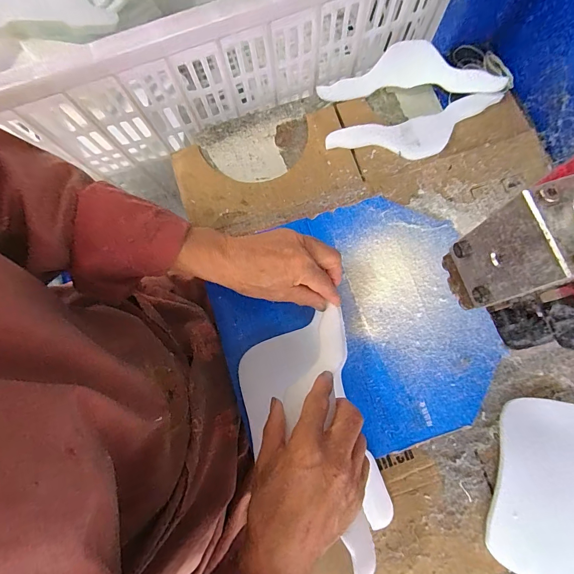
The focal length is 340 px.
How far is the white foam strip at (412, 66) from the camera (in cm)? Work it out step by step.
Edge pixels: (316, 87), (508, 77)
Physical size ≈ 26.6 cm
Apparent size = √((508 − 316)² + (87 − 77)²) = 192 px
Distance from the camera = focal length × physical size / apparent size = 340 × 26.6 / 192 = 47.1 cm
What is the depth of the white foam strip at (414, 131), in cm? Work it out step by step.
Edge pixels: (325, 145), (502, 98)
Physical size ≈ 25.0 cm
Apparent size = √((502 − 325)² + (145 − 98)²) = 183 px
Distance from the camera = focal length × physical size / apparent size = 340 × 25.0 / 183 = 46.4 cm
